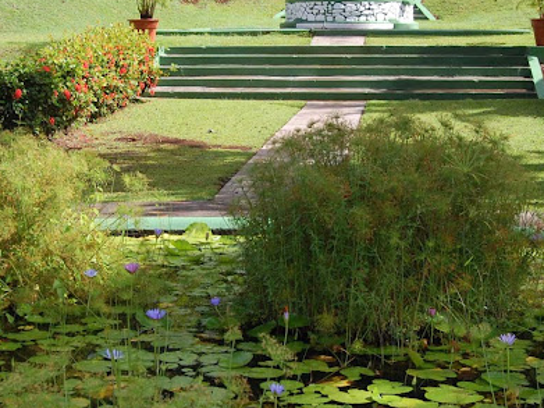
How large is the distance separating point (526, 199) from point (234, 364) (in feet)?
5.04

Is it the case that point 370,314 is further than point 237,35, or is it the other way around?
point 237,35

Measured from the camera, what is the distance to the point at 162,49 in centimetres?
1672

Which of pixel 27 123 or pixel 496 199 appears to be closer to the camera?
pixel 496 199

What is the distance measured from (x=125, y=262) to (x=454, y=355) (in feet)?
5.60

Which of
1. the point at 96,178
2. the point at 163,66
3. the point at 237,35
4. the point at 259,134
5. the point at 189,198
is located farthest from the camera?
the point at 237,35

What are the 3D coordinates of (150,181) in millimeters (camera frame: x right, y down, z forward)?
(-1034, -191, 8656)

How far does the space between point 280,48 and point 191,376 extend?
13.5 metres

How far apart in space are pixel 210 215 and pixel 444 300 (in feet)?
8.11

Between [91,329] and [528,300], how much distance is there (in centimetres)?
197

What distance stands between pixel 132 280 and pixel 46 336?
0.45 metres

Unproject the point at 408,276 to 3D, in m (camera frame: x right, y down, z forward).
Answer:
(0.60, 0.32, 4.49)

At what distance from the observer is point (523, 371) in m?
4.12

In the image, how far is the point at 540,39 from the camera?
642 inches

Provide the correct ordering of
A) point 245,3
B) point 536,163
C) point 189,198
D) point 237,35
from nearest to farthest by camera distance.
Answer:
point 189,198 < point 536,163 < point 237,35 < point 245,3

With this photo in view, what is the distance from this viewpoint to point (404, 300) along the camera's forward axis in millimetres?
4429

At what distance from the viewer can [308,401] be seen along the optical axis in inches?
146

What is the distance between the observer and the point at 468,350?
433 centimetres

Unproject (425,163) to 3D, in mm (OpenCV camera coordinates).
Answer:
(695, -183, 4583)

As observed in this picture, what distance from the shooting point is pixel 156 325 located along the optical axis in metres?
4.31

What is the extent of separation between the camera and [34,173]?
474cm

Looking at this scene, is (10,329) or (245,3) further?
(245,3)

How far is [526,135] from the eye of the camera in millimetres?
11302
